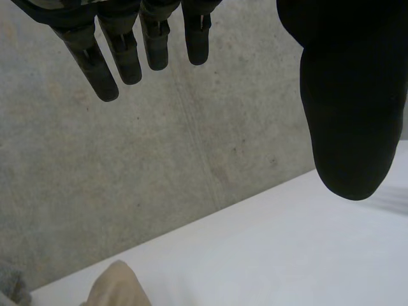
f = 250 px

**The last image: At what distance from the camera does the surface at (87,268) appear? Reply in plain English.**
By my estimate, the surface at (87,268) is 61.9cm from the camera.

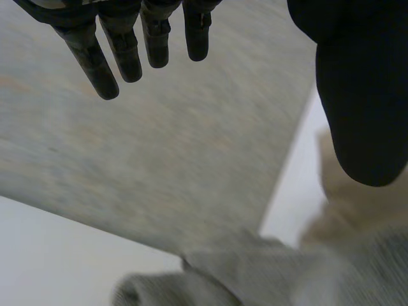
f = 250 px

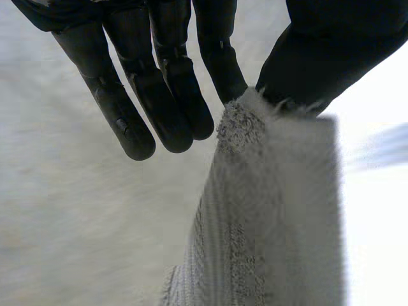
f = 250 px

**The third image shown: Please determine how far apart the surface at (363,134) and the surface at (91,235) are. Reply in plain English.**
The surface at (363,134) and the surface at (91,235) sit about 61.5cm from each other.

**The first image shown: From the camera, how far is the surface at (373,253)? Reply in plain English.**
The surface at (373,253) lies at roughly 34.1cm from the camera.

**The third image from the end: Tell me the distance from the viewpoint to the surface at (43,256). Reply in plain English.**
In camera coordinates, the surface at (43,256) has a depth of 59.5cm.

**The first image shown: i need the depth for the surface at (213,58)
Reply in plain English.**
Relative to the camera, the surface at (213,58) sits at a depth of 71.4cm.

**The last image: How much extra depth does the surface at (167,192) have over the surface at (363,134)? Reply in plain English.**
The depth of the surface at (167,192) minus the depth of the surface at (363,134) comes out to 11.6cm.

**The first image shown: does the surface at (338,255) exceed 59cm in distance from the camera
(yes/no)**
no

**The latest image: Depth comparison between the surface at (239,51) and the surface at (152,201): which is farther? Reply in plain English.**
Measured from the camera, the farther of the surface at (239,51) and the surface at (152,201) is the surface at (239,51).

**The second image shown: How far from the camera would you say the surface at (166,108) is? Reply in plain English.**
In camera coordinates, the surface at (166,108) has a depth of 51.9cm.

